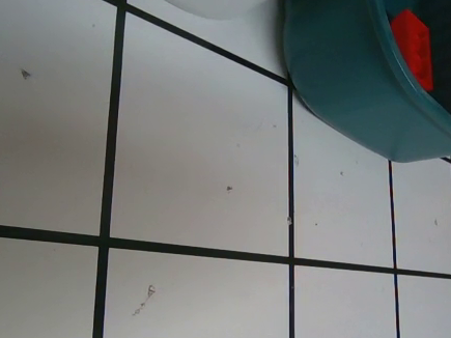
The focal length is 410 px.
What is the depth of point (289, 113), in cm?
22.8
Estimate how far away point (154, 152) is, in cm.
17.1
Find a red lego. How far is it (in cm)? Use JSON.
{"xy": [412, 32], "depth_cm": 27.9}
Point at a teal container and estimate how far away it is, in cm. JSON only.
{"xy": [351, 78], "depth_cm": 19.5}
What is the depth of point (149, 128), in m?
0.172
